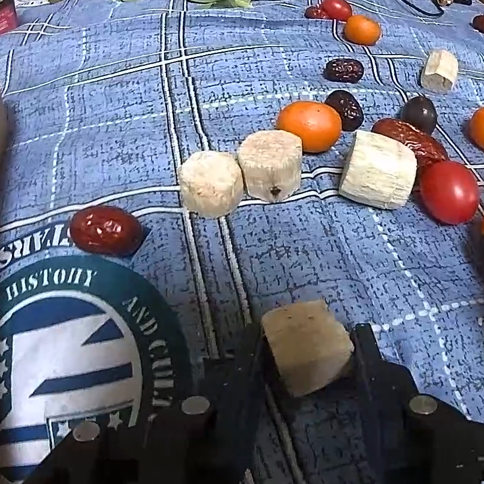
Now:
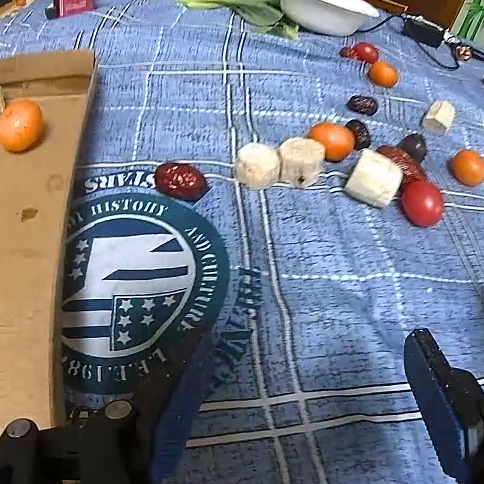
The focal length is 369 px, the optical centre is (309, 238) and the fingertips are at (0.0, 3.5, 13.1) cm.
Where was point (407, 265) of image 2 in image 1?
[445, 289]
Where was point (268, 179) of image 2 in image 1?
[229, 201]
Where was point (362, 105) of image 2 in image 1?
[342, 70]
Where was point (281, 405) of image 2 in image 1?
out of view
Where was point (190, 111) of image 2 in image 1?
[121, 123]
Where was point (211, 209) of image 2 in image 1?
[153, 265]
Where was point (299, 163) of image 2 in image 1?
[268, 170]
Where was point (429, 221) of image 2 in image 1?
[462, 216]
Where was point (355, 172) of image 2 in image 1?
[351, 166]
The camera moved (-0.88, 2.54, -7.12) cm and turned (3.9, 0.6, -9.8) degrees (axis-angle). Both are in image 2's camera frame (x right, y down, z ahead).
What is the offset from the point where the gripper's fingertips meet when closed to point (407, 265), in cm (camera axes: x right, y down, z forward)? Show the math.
Match in image 1: (445, 289)
Lens distortion: small
With the camera's turn undone = (445, 289) rotated by (-3.9, -0.6, 9.8) degrees = (430, 337)
Parallax in y = 337 - 265 = 72 px
Pixels from centre = 337 - 238 = 99 px
Depth = (focal length * move down - pixels from centre * move ahead) / parallax = (369 * 2.54 - 99 * (-7.12)) / 72 = (937.26 - (-704.88)) / 72 = 1642.14 / 72 = 22.8 cm
Right of the camera = (x - centre x) * depth / focal length = (407 - 309) * 22.8 / 369 = 6.1 cm
Down from the camera = (y - centre y) * depth / focal length = (265 - 238) * 22.8 / 369 = 1.7 cm
Offset = (right, down, depth) - fingertips = (6.1, 1.7, 22.8) - (0.0, 3.5, 13.1) = (6.1, -1.8, 9.7) cm
Between the fingers? no
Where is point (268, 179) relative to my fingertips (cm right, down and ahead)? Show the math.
Match in image 1: (229, 201)
Lens distortion: small
With the camera's turn undone = (229, 201) rotated by (-3.9, -0.6, 9.8) degrees = (231, 213)
Parallax in x = 231 - 268 = -37 px
Pixels from centre = 231 - 309 = -78 px
Depth = (focal length * move right - pixels from centre * move ahead) / parallax = (369 * (-0.88) - (-78) * (-7.12)) / (-37) = (-324.72 - 555.36) / (-37) = -880.08 / (-37) = 23.8 cm
Right of the camera = (x - centre x) * depth / focal length = (268 - 309) * 23.8 / 369 = -2.6 cm
Down from the camera = (y - centre y) * depth / focal length = (179 - 238) * 23.8 / 369 = -3.8 cm
Offset = (right, down, depth) - fingertips = (-2.6, -3.8, 23.8) - (0.0, 3.5, 13.1) = (-2.6, -7.3, 10.7) cm
Between the fingers? no
